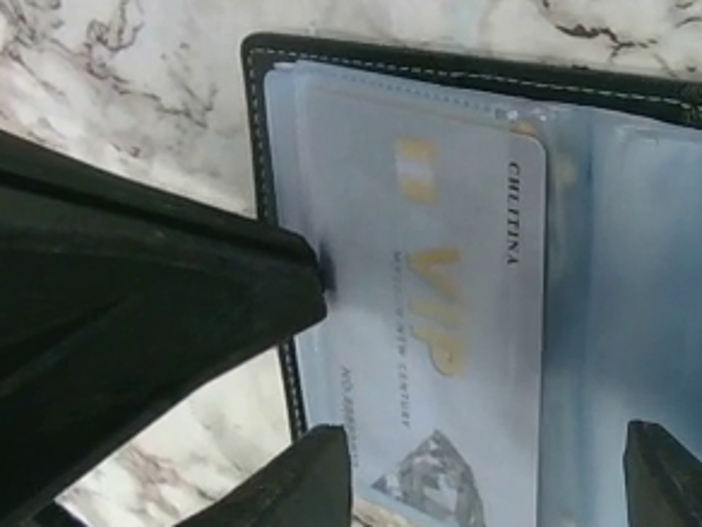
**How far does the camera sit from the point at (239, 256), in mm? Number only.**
176

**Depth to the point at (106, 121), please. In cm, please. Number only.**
26

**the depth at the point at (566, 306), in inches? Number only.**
6

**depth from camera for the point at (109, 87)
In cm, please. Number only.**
25

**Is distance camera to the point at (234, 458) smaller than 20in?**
Yes

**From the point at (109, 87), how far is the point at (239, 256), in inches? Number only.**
4

